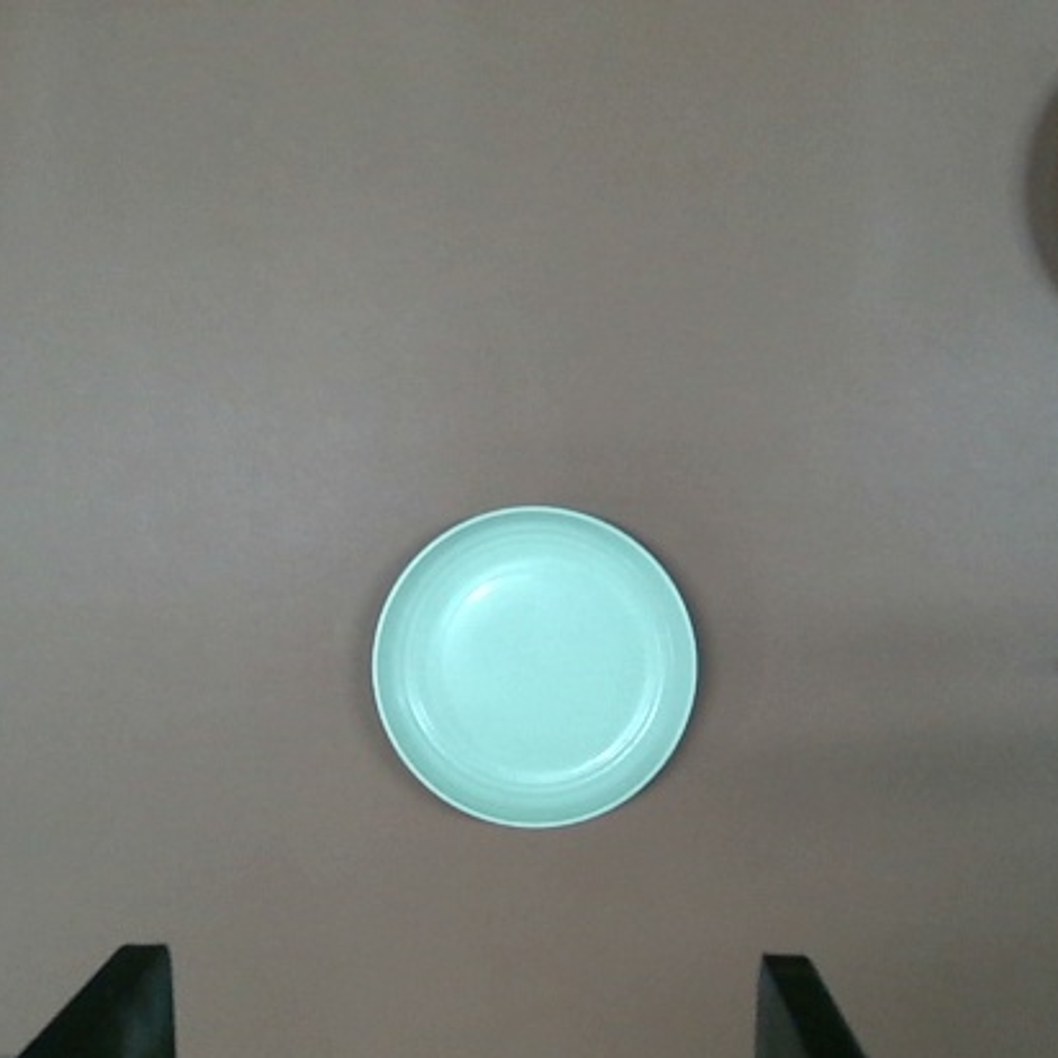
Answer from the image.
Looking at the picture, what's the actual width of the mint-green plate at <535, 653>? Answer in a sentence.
The estimated width of the mint-green plate at <535, 653> is 7.8 inches.

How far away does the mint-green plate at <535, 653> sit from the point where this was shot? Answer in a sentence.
The mint-green plate at <535, 653> lies at roughly 25.0 inches from the camera.

